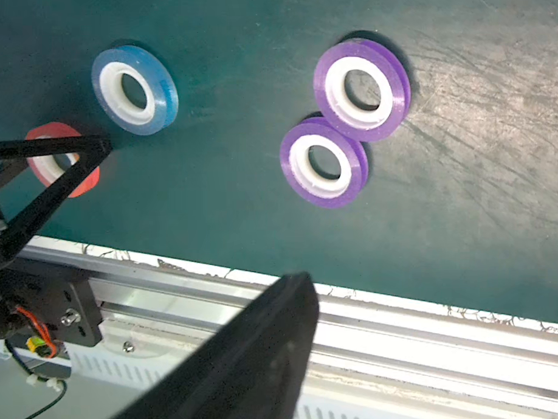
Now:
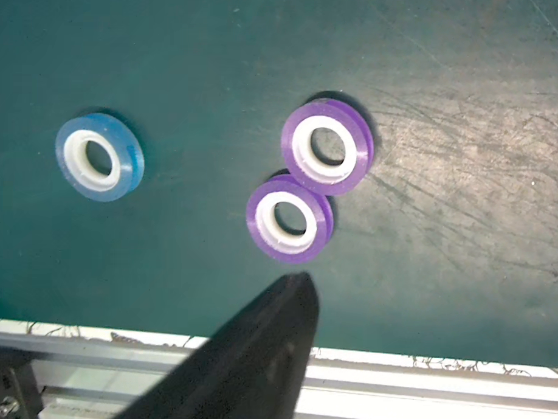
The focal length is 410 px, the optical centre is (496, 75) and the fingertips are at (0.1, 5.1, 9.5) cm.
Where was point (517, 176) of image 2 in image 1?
out of view
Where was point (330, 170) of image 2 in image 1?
[365, 116]
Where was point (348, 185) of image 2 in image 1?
[384, 132]
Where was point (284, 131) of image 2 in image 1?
[316, 72]
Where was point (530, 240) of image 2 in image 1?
out of view
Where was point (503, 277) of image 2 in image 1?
[546, 236]
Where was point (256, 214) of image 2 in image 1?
[290, 156]
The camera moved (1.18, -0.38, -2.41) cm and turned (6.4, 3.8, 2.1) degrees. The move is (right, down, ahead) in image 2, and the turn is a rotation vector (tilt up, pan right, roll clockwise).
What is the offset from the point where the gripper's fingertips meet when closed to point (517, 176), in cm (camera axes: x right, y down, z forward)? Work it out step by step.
In image 1: out of view, so can't triangulate
Depth by eye: about 23.7 cm
Right of the camera: about 1.2 cm
Down from the camera: about 5.4 cm
Offset = (right, down, depth) - fingertips = (1.2, 5.4, 23.7) - (0.1, 5.1, 9.5) = (1.1, 0.3, 14.2) cm
Between the fingers? no
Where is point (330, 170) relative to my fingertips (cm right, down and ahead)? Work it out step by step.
In image 1: (365, 116)
Lens distortion: small
With the camera's turn undone = (365, 116) rotated by (-6.4, -3.8, -2.1) degrees = (334, 170)
Disparity in x = 334 - 330 = 4 px, too small to triangulate
Depth by eye: about 24.5 cm
Right of the camera: about -10.0 cm
Down from the camera: about 5.3 cm
Offset = (right, down, depth) - fingertips = (-10.0, 5.3, 24.5) - (0.1, 5.1, 9.5) = (-10.1, 0.2, 15.0) cm
Between the fingers? no
